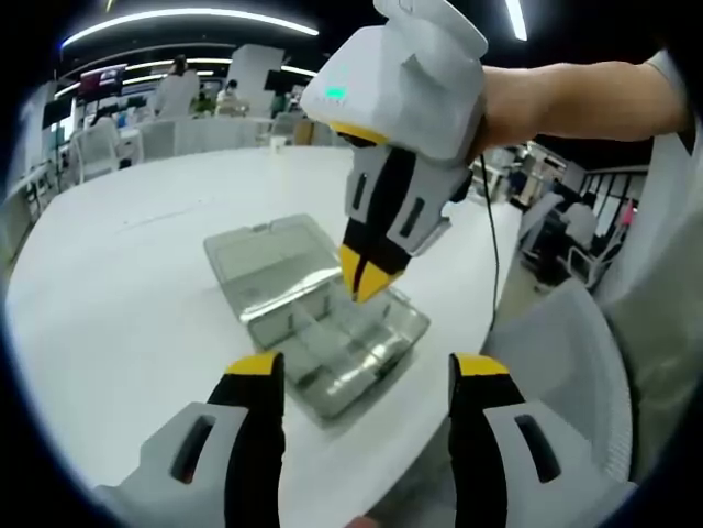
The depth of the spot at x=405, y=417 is 0.192 meters.
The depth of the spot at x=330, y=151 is 1.259 meters.
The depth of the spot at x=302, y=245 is 0.309 meters.
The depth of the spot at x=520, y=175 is 3.461 meters.
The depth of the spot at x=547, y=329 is 0.223 meters.
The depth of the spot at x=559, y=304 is 0.222 meters.
